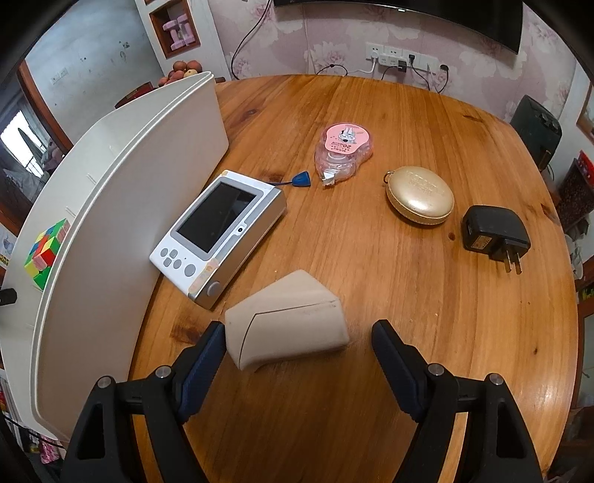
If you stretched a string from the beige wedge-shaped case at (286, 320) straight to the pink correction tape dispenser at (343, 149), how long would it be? 0.144 m
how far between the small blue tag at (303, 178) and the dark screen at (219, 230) 0.080 m
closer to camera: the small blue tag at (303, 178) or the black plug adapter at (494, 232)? the black plug adapter
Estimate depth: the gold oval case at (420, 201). 0.143 m
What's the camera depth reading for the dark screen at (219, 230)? 0.137 m
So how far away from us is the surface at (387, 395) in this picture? 0.108 m
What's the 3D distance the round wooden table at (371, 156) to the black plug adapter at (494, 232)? 0.127 m
